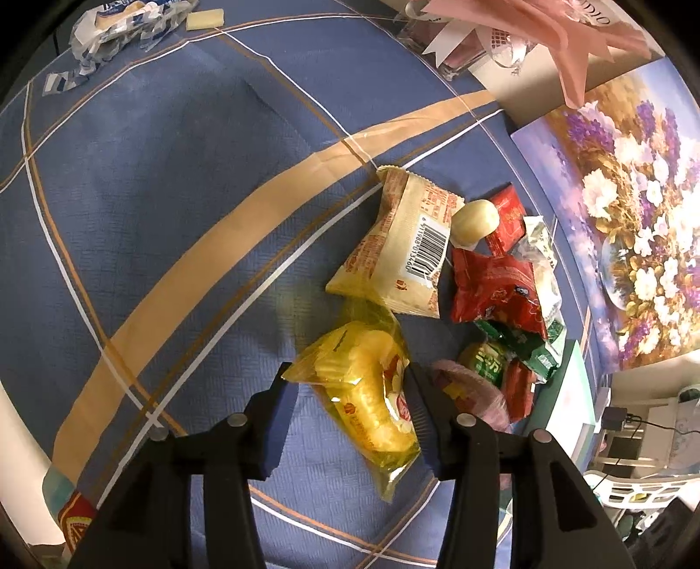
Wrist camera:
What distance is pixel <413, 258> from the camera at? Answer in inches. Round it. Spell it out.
five inches

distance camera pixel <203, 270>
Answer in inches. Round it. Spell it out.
five inches

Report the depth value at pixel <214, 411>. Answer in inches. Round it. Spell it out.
five inches

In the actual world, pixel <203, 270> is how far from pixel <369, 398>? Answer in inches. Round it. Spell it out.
four inches

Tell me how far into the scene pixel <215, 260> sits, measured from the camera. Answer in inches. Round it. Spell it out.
five inches

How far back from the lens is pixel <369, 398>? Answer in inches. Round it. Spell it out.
four inches

